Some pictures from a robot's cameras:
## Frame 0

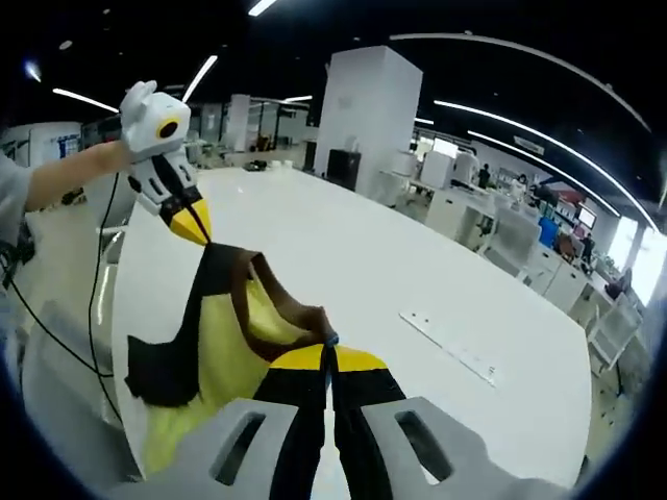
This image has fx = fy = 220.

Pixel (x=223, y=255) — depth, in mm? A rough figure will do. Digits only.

207

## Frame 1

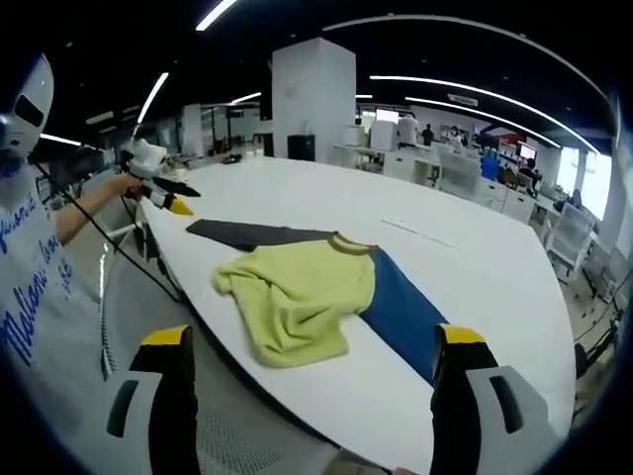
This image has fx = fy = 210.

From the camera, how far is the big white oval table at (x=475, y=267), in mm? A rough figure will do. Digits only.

429

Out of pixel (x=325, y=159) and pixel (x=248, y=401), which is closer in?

pixel (x=248, y=401)

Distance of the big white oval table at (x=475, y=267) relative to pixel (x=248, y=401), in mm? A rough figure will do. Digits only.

582

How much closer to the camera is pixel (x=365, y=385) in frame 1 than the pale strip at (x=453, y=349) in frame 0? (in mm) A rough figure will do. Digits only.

145

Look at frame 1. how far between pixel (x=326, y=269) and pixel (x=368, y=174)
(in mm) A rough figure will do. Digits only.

918

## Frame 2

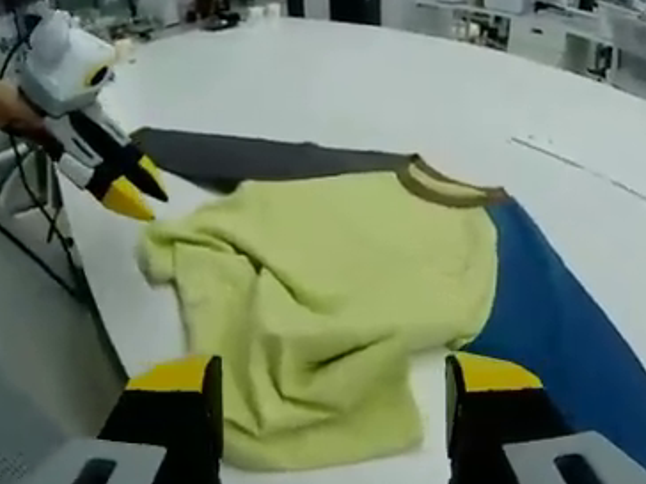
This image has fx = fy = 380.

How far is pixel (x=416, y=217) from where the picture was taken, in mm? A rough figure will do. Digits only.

371

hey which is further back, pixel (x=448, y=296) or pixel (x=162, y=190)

pixel (x=162, y=190)

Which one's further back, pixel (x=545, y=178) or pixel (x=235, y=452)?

pixel (x=545, y=178)

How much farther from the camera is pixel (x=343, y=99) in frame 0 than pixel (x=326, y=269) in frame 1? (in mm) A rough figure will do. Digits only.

2157

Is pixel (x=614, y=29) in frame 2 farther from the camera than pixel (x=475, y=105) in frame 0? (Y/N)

N.

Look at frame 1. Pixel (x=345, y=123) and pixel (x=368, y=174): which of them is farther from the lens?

pixel (x=345, y=123)

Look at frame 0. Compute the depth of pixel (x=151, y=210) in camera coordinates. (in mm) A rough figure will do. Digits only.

179

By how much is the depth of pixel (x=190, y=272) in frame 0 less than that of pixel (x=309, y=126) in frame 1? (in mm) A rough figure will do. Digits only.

2313

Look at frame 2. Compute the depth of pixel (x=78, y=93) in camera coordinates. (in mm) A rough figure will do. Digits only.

248

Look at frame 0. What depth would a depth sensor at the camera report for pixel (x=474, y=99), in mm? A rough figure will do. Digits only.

2971

